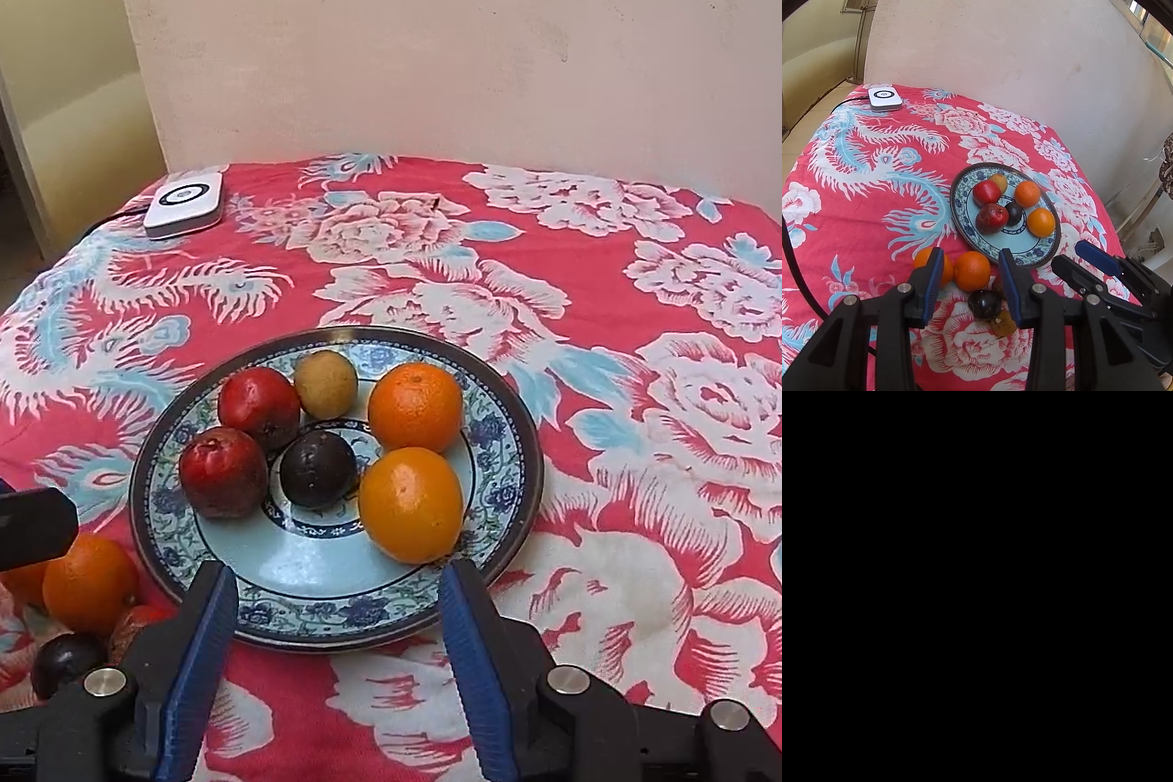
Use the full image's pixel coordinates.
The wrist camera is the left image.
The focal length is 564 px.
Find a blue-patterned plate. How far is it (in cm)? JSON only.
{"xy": [340, 611], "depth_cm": 16.5}
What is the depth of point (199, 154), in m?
0.484
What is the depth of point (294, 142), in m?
0.453
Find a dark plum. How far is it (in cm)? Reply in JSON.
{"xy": [319, 468], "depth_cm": 18.7}
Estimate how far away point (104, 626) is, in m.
0.157
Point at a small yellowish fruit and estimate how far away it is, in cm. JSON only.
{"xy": [327, 383], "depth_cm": 21.5}
